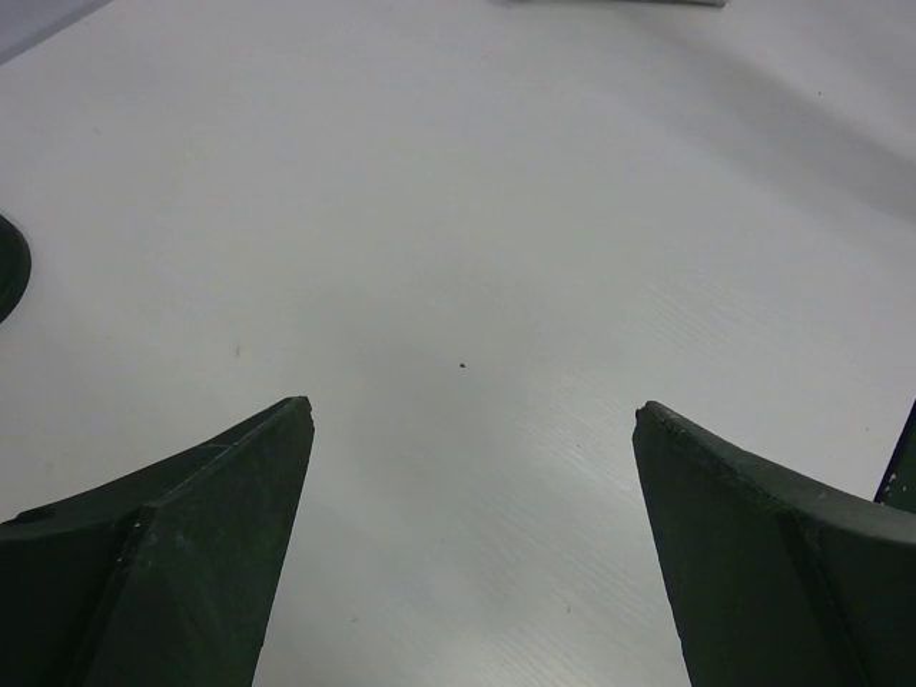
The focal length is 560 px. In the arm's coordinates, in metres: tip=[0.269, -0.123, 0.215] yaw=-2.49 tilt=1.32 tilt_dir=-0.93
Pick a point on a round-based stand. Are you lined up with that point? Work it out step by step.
Round-based stand: pixel (15, 249)
Going straight down, the gripper lands at: (453, 523)
Error right in the image ~ -0.290 m
Error up in the image ~ 0.165 m
Image right, in the arm's axes = (cos(yaw), sin(yaw)) = (cos(-2.49), sin(-2.49)) = (-0.795, -0.606)
Image up, in the arm's axes = (-sin(yaw), cos(yaw)) = (0.606, -0.795)
Move = error right * image right + error up * image up = -0.290 * (-0.795, -0.606) + 0.165 * (0.606, -0.795) = (0.331, 0.045) m
Target = tip + move = (0.269, -0.123) + (0.331, 0.045) = (0.600, -0.078) m
Length of the move = sqrt(0.331**2 + 0.045**2) = 0.334 m
Lined up (within 0.02 m)? 0.334 >= 0.02, so no
